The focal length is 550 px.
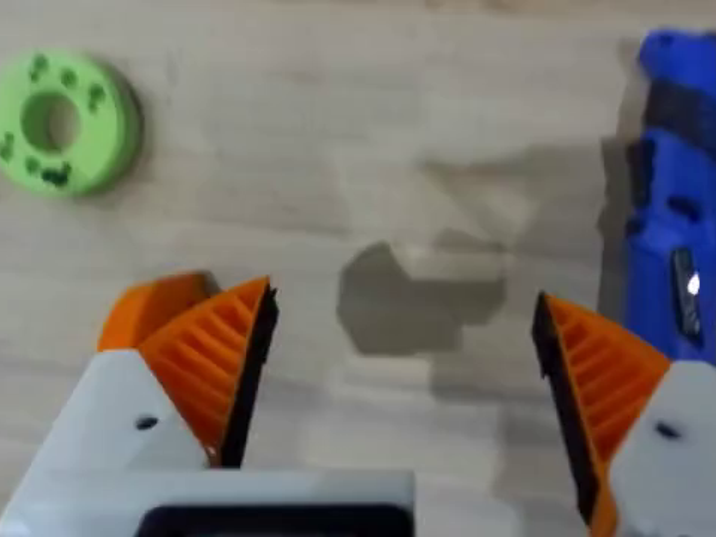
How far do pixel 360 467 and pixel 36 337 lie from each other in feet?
0.75

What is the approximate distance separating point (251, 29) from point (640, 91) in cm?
22.6

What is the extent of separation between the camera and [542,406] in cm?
32.0

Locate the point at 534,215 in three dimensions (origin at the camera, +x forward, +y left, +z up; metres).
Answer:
(0.306, -0.102, 0.031)

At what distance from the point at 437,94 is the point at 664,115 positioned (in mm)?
120

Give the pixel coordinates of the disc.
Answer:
(63, 123)

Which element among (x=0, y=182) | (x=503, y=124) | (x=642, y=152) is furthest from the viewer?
(x=0, y=182)

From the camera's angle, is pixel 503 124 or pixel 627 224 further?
pixel 503 124

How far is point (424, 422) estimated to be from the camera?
0.34 m

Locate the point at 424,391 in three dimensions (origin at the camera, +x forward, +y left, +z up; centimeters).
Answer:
(33.3, -4.1, -7.5)

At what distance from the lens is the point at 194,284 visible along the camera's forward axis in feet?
1.09

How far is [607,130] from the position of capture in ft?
0.96

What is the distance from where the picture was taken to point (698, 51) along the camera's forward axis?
249 mm

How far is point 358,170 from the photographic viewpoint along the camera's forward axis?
12.71 inches

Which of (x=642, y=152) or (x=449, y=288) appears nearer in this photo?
(x=642, y=152)

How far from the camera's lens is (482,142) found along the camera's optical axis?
30.7cm

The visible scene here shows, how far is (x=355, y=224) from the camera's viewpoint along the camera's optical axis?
327 mm

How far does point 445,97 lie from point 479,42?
36mm
